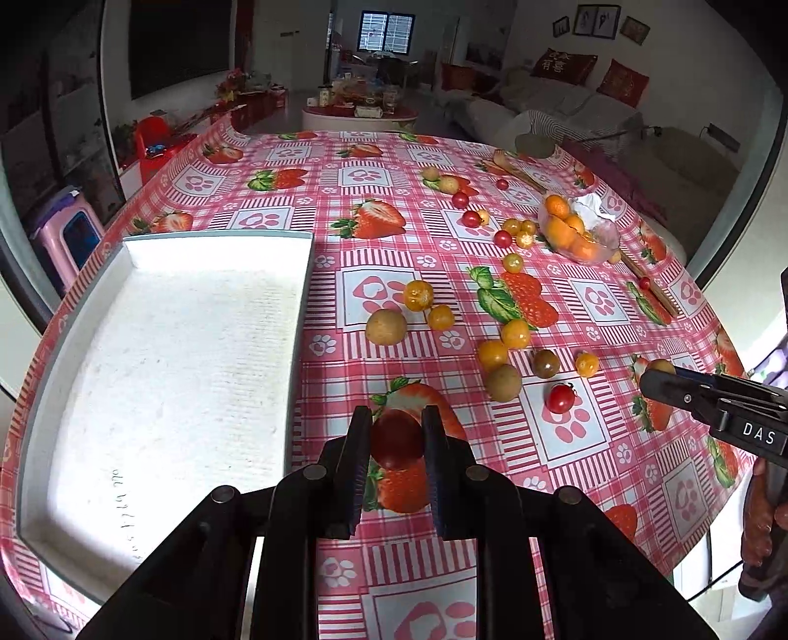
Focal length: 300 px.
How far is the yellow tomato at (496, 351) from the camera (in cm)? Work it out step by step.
True size: about 2.2 cm
Opposite edges: (479, 360), (506, 346)
Size in the image = sqrt((506 - 479)^2 + (360 - 346)^2) = 30 px
Distance from the camera = focal length * true size / size in the image = 300 * 2.2 / 30 = 22.0 cm
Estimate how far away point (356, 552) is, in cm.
13.2
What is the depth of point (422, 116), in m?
2.83
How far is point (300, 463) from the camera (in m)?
0.16
